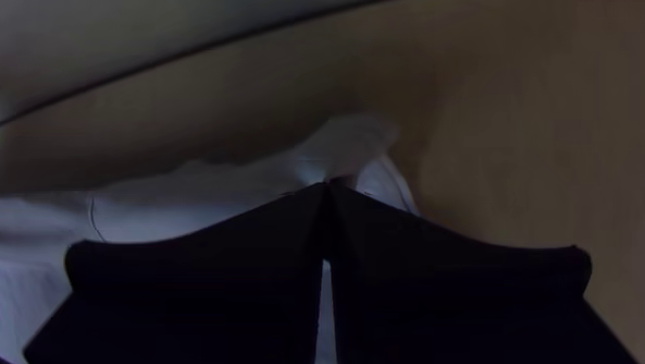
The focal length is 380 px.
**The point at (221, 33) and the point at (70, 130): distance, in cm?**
About 20.2cm

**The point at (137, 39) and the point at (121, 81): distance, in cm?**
About 5.3cm

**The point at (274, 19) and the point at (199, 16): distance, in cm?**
About 6.2cm

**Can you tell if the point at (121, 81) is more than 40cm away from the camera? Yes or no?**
No

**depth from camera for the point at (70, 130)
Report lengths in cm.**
About 32.9cm

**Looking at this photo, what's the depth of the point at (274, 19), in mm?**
About 277mm

